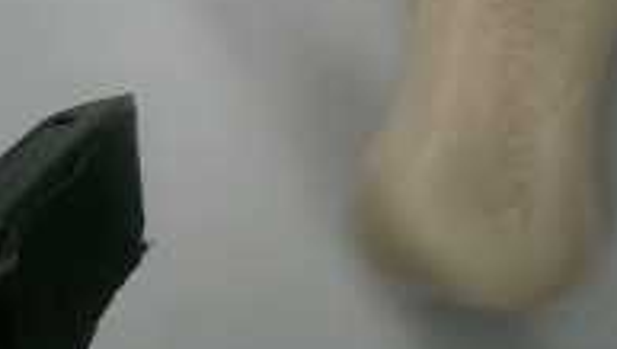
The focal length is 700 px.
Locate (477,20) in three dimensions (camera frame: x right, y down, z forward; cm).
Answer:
(3.2, -2.9, 12.9)

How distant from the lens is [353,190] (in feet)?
0.496

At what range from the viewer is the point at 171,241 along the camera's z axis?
171 millimetres

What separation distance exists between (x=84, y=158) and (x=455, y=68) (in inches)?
2.97

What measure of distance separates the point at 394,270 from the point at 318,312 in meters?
0.031

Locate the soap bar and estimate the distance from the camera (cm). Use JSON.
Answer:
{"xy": [503, 142], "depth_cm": 13.1}

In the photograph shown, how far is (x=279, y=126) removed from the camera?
0.543ft

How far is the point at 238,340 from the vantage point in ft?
0.566

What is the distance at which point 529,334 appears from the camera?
6.53 inches

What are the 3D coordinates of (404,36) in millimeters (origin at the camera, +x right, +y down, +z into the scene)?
(23, -32, 160)

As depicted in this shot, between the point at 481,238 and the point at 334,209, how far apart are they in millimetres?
42

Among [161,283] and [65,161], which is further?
[161,283]

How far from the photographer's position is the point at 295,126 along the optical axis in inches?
6.50

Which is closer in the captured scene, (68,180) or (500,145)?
(68,180)

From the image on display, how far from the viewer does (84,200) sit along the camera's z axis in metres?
0.081

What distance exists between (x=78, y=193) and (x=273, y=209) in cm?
9.0

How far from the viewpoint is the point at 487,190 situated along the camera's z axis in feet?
0.437

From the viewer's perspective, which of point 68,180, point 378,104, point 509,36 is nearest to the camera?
point 68,180
